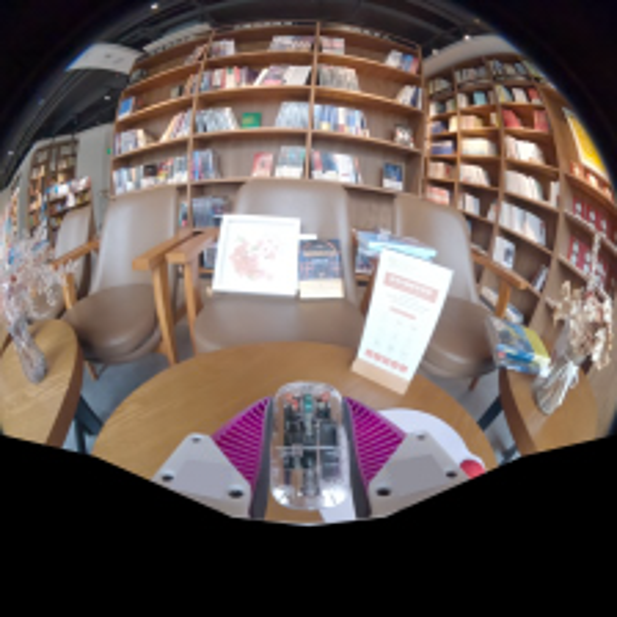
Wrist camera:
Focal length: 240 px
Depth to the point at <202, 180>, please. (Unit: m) 1.51 m.
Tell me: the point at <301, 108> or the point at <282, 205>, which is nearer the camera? The point at <282, 205>.
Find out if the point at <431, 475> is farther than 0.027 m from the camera Yep.
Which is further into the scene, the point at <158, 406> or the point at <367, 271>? The point at <367, 271>.
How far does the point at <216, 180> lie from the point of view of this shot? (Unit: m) 1.54 m.
